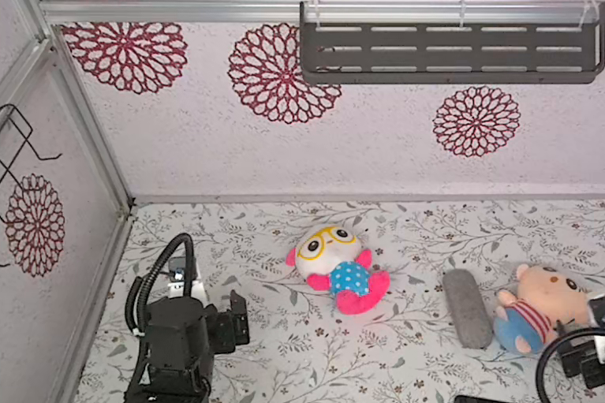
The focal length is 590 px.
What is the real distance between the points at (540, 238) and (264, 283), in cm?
55.1
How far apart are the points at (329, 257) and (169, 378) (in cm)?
44.6
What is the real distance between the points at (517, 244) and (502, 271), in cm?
8.0
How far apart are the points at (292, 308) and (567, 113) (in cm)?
64.5
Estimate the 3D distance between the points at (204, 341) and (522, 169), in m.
0.805
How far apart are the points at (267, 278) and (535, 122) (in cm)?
60.3
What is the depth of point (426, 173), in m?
1.247
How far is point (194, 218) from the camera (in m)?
1.210
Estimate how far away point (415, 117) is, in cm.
113.7
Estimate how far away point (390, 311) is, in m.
1.061
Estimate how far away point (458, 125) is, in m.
1.156
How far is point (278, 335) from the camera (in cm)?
102.9
